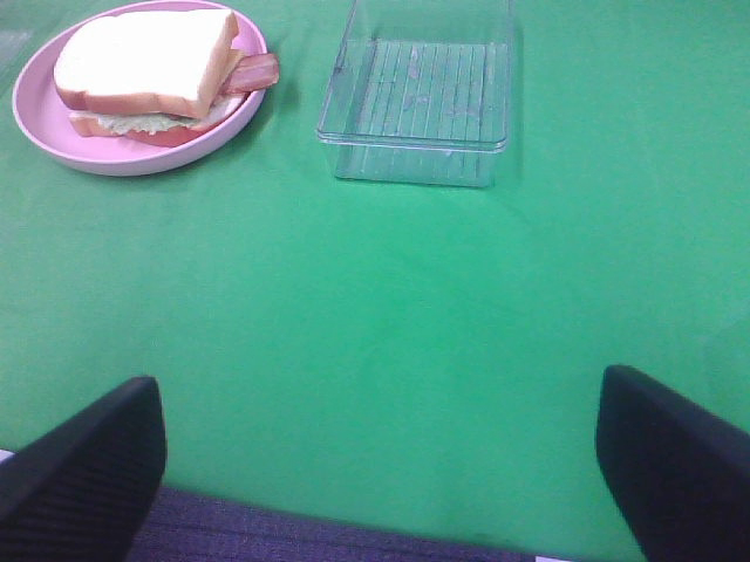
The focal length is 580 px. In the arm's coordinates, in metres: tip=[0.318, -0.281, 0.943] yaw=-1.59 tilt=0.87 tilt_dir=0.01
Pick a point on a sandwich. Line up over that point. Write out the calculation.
Sandwich: pixel (155, 76)
Where the gripper would land: (377, 516)
Error right in the picture ≈ -0.161 m
Error up in the picture ≈ 0.298 m
Picture right, in the arm's axes = (cos(yaw), sin(yaw)) = (cos(-1.59), sin(-1.59)) = (-0.019, -1.000)
Picture up, in the arm's axes = (-sin(yaw), cos(yaw)) = (1.000, -0.019)
Move = error right · picture right + error up · picture up = -0.161 · (-0.019, -1.000) + 0.298 · (1.000, -0.019) = (0.301, 0.155) m
Target = tip + move = (0.318, -0.281) + (0.301, 0.155) = (0.619, -0.126) m
Length of the move = √(0.301² + 0.155²) = 0.339 m
Already lined up (within 0.02 m)? 0.339 ≥ 0.02, so no
